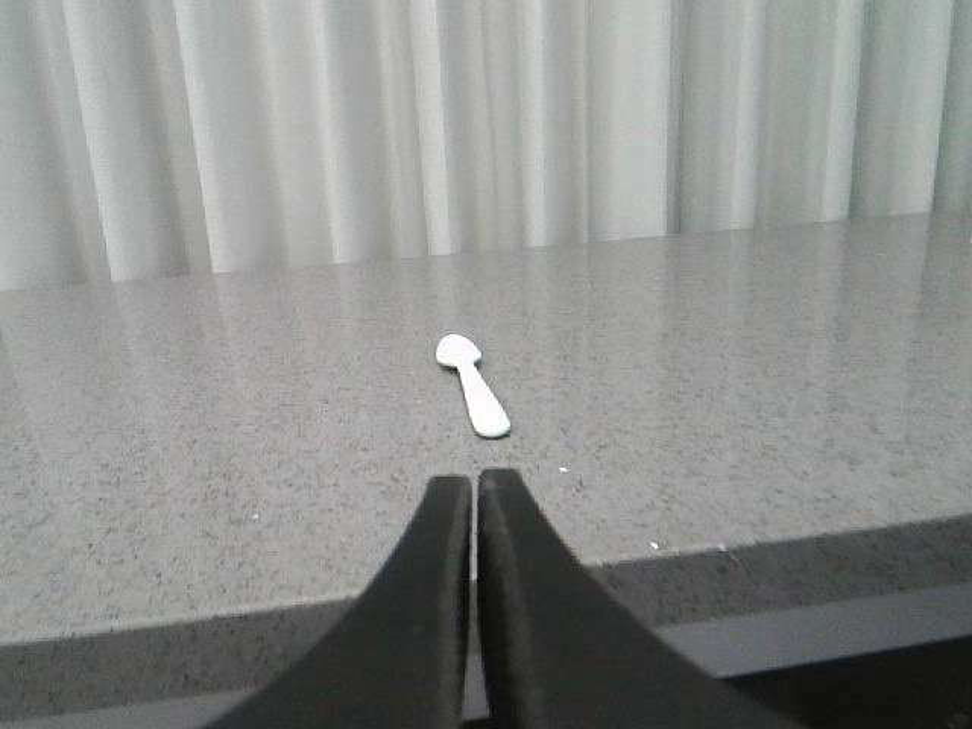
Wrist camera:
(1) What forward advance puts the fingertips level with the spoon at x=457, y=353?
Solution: roughly 400 mm
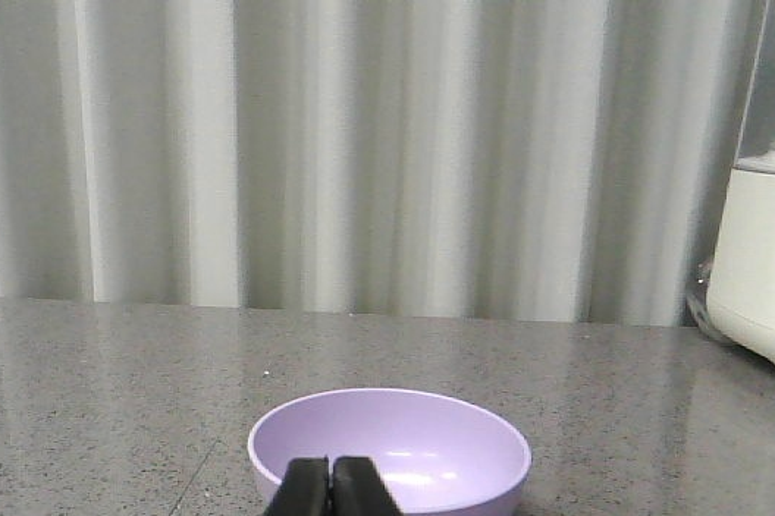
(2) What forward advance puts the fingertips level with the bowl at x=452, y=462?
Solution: roughly 232 mm
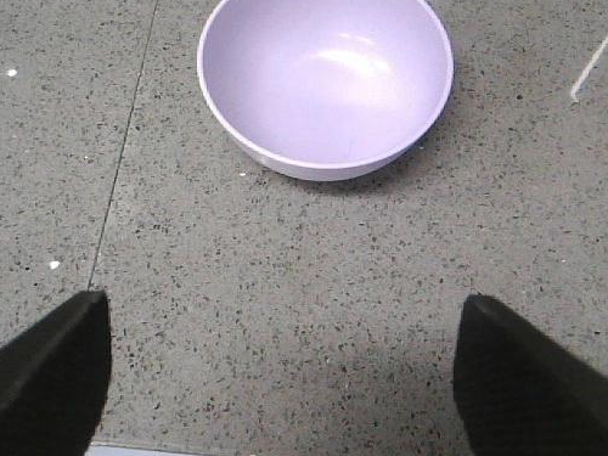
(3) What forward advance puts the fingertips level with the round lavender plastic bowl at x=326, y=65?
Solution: roughly 265 mm
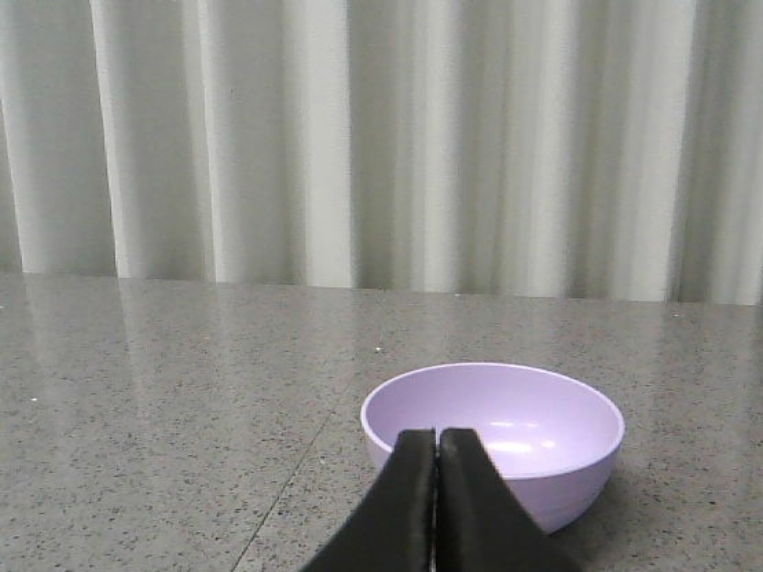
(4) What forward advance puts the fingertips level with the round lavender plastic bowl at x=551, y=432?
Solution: roughly 234 mm
